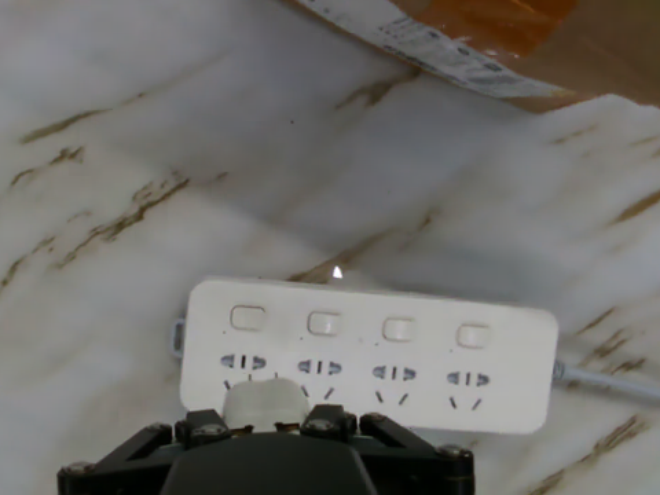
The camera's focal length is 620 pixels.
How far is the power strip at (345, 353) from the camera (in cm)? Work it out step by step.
True span ~ 20.7 cm
Opposite edges: (185, 341), (552, 370)
Span in pixels = sqrt((552 - 185)**2 + (370 - 341)**2) = 368 px
Distance = focal length * true span / span in pixels = 620 * 20.7 / 368 = 34.9 cm
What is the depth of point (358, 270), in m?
0.366
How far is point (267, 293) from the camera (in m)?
0.333
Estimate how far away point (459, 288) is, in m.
0.373
